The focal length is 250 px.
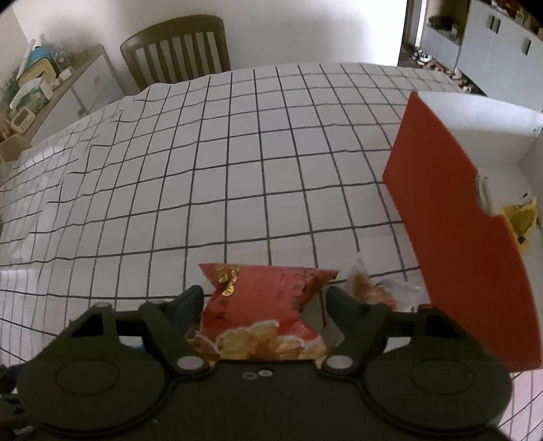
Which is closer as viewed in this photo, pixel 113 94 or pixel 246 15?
pixel 246 15

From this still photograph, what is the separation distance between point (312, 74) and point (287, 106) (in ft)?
0.354

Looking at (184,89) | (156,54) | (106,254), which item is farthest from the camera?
(156,54)

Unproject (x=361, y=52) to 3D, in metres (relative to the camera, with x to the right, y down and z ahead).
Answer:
(0.433, -0.818, 0.880)

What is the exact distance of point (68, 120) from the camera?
1.855 ft

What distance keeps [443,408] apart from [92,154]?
46.0 centimetres

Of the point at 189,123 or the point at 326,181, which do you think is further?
the point at 189,123

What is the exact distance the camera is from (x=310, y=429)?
0.036 meters

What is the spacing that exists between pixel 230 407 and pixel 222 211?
21.6cm

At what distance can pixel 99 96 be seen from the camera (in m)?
0.724

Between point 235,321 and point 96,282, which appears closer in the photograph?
point 235,321

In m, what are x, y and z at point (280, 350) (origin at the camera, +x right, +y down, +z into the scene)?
(0.007, 0.057, 0.113)

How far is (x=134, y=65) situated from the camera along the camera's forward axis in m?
0.785

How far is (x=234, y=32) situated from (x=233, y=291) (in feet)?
3.494

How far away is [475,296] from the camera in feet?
0.401

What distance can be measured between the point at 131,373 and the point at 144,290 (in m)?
0.190

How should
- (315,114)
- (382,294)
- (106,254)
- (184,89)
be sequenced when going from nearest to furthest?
(382,294) → (106,254) → (315,114) → (184,89)

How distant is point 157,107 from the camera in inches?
14.11

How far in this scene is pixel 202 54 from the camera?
0.782 meters

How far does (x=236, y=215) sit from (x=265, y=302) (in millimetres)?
131

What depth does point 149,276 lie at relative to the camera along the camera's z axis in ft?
0.731

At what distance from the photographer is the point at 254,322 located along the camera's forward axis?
0.396 feet

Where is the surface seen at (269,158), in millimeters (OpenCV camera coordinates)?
(4, -81, 273)
